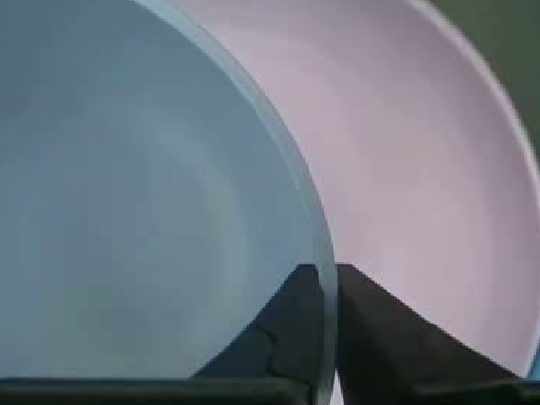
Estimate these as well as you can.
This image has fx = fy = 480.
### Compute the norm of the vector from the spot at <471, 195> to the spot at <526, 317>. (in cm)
5.0 cm

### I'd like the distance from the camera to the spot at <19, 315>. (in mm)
136 mm

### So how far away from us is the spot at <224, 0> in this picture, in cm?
18.5 cm

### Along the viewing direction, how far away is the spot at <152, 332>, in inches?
5.3 in

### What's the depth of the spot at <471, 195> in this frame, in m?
0.186 m

